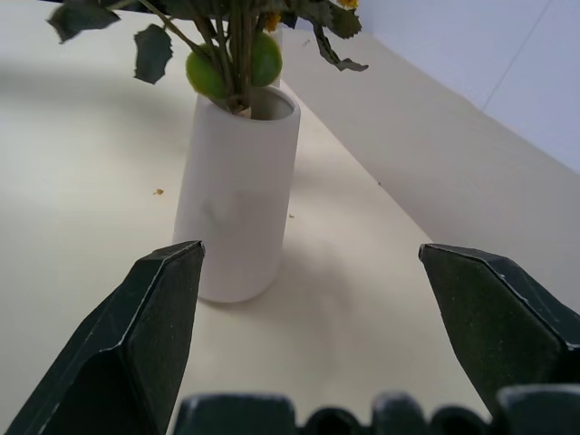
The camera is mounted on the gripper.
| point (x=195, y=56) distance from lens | 0.172 m |
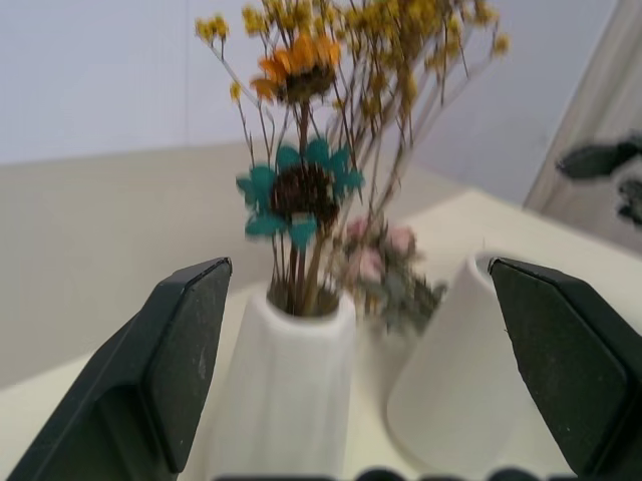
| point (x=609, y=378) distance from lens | 0.063 m |
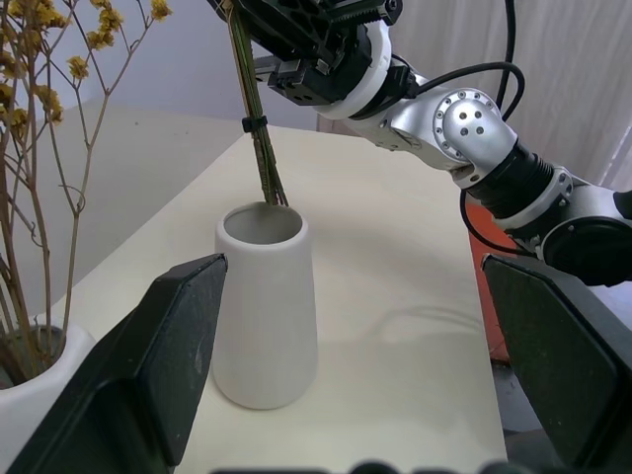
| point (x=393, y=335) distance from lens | 0.351 m |
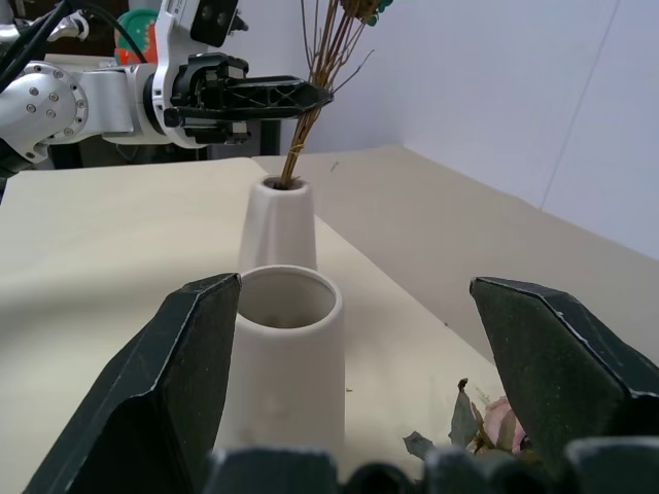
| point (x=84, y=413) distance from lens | 0.056 m |
